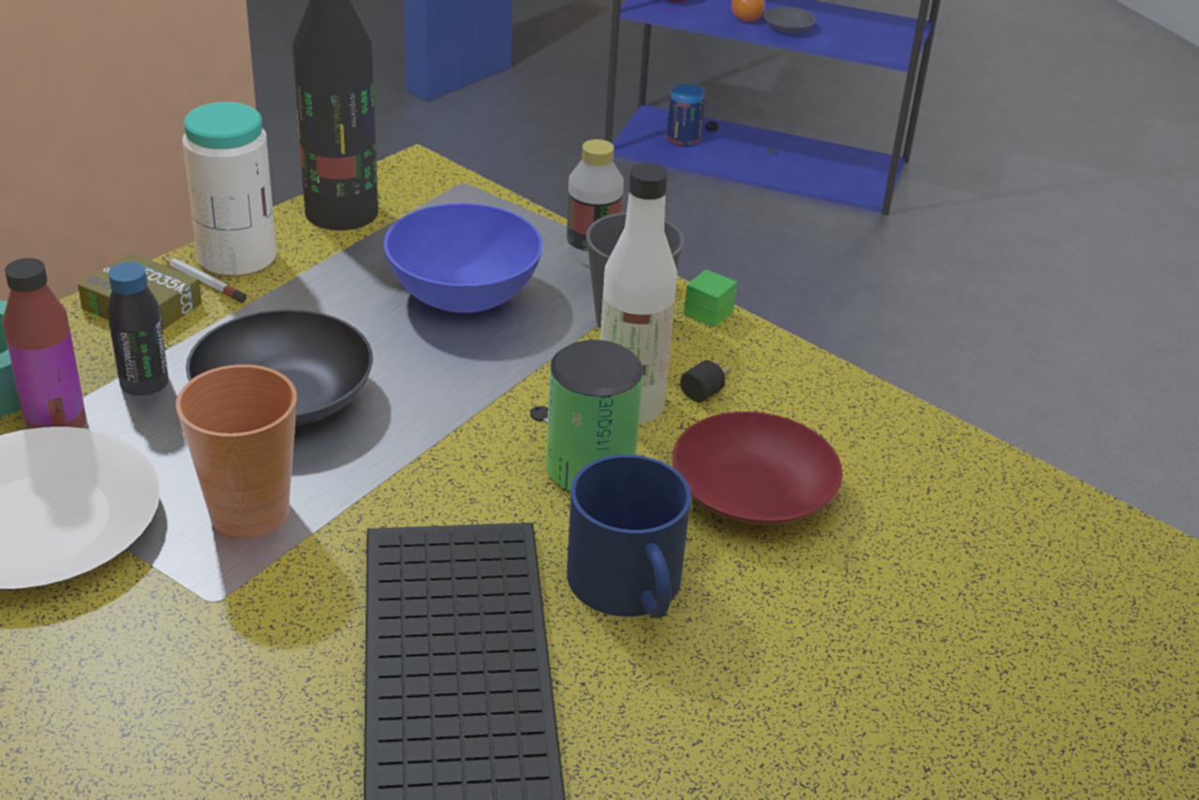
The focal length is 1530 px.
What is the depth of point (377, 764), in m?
1.005
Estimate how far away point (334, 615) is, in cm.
113.0
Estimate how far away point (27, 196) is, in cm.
173.1
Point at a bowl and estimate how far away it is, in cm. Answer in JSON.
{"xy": [757, 466], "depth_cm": 128.7}
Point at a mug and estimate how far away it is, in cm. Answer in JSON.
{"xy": [625, 556], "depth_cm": 110.8}
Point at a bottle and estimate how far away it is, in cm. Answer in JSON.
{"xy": [591, 195], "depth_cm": 148.5}
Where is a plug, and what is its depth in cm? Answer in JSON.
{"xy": [703, 380], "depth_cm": 134.4}
